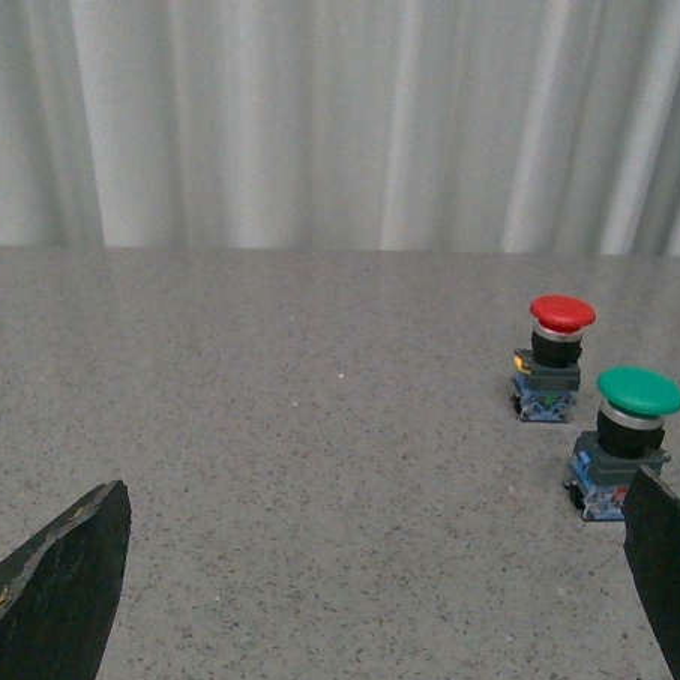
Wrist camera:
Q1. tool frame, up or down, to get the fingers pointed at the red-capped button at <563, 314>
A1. down

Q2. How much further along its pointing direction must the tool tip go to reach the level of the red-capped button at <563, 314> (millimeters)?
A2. 244

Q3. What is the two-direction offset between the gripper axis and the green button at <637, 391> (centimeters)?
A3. right by 14.4, then down by 7.9

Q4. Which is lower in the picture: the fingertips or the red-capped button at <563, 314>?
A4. the fingertips

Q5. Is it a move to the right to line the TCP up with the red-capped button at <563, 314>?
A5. yes

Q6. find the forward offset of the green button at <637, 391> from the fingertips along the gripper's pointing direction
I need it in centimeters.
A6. 15.9

